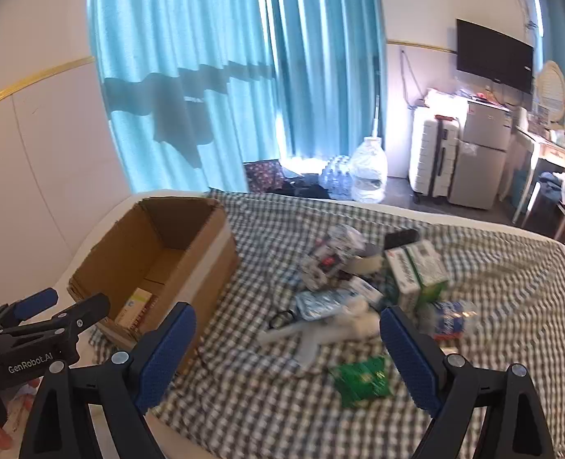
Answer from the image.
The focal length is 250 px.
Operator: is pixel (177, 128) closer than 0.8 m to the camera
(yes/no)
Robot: no
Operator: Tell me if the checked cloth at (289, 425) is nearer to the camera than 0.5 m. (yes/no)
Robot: yes
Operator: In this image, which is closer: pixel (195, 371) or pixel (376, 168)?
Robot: pixel (195, 371)
